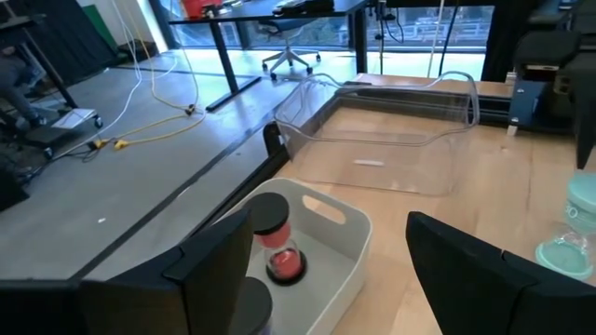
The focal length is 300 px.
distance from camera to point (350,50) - 346.0 cm.
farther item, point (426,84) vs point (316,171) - Point (426,84).
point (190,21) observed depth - 230.4 cm.
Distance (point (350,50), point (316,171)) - 335.7 cm.
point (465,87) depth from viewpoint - 55.1 cm.
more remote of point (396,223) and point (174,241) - Point (174,241).
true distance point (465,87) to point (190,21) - 232.0 cm.
